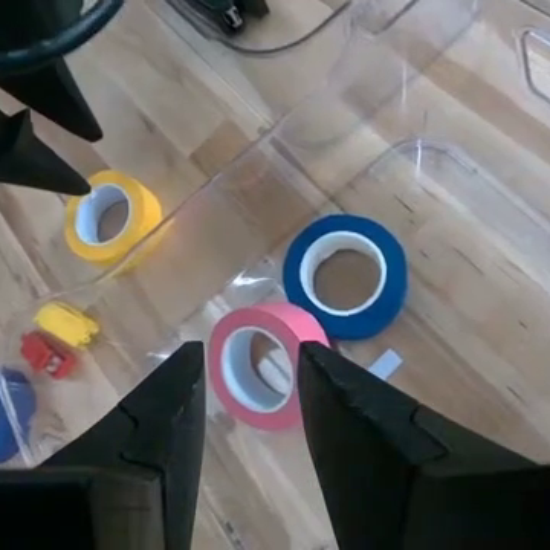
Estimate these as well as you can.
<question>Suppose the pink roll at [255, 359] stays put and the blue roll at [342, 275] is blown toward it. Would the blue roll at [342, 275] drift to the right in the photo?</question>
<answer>no</answer>
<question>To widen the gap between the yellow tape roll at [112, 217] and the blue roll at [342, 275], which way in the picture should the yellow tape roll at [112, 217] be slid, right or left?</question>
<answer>left</answer>
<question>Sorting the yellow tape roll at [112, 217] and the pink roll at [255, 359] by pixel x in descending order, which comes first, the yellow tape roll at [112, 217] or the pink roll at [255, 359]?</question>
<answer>the pink roll</answer>
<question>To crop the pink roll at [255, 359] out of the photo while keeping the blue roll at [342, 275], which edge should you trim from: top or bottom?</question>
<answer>bottom</answer>
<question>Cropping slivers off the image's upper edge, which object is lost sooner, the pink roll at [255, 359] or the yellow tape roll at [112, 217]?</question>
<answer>the yellow tape roll</answer>
